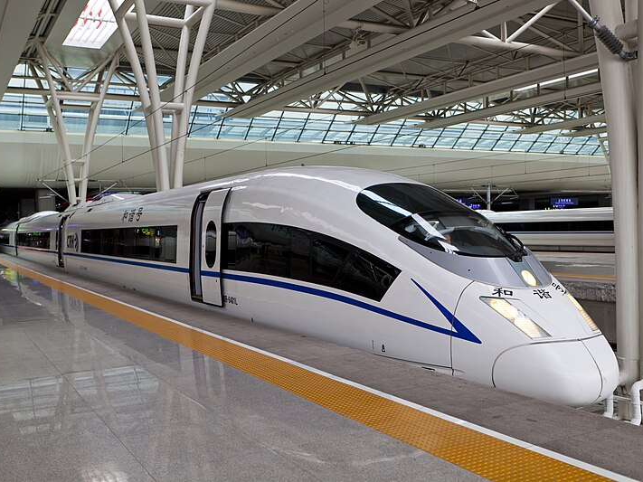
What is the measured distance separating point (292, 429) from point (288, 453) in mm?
444

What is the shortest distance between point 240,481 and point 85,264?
16.2 meters

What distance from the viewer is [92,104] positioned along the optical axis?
98.6 ft

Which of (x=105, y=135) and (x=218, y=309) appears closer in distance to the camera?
(x=218, y=309)

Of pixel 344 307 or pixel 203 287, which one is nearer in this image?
pixel 344 307

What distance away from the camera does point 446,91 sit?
29.7 meters

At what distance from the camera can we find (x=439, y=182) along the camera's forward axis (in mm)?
51350

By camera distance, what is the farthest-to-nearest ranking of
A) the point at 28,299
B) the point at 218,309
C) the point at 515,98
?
1. the point at 515,98
2. the point at 28,299
3. the point at 218,309

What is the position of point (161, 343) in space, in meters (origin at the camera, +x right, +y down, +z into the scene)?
(-1.92, 1.22, 7.55)

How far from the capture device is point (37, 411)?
4.92 metres

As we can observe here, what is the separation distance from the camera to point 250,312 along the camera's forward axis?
910cm

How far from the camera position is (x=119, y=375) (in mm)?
5998

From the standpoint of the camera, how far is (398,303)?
650 centimetres

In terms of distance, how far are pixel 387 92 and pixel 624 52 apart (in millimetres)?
26311

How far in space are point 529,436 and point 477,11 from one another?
13.1 m

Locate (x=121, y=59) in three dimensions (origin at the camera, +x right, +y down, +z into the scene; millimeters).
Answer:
(-9183, -8351, 28928)

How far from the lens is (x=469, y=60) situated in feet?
89.9

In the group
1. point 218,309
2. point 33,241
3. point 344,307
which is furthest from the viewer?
point 33,241

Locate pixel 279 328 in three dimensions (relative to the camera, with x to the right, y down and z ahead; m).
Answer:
(-0.55, 1.17, 8.41)

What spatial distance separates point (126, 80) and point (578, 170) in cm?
3502

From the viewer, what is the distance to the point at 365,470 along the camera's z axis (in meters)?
3.68

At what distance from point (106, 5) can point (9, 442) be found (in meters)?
21.0
